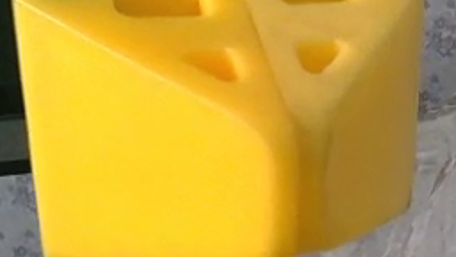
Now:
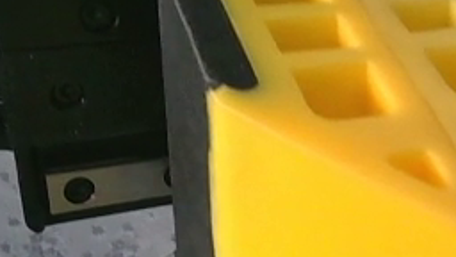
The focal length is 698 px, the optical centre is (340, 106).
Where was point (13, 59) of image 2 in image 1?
moved
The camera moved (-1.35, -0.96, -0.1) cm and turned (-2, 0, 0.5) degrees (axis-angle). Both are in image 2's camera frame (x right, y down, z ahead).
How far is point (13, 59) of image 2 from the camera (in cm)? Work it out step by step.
In image 1: it moved, so can't triangulate
Depth by eye ≈ 12.2 cm
